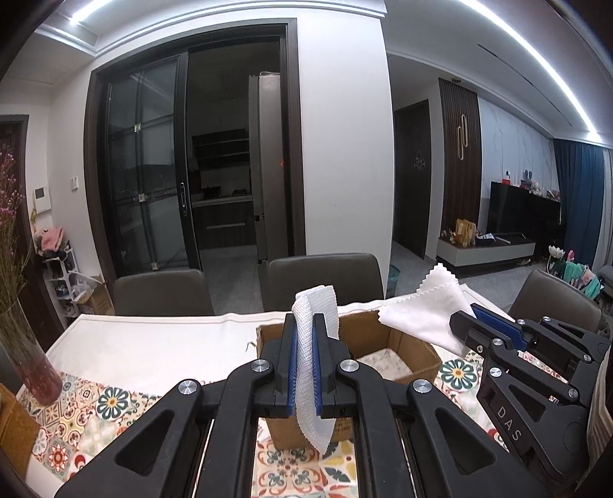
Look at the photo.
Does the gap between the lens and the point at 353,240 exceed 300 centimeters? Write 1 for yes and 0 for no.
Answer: 0
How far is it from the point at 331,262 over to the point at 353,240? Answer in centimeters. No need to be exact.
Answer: 81 centimeters
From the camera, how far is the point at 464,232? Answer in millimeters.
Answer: 2113 millimeters
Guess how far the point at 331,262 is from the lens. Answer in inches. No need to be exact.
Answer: 29 inches
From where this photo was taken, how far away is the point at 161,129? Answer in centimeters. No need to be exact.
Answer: 116 centimeters
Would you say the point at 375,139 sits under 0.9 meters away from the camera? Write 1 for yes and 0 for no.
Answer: 0
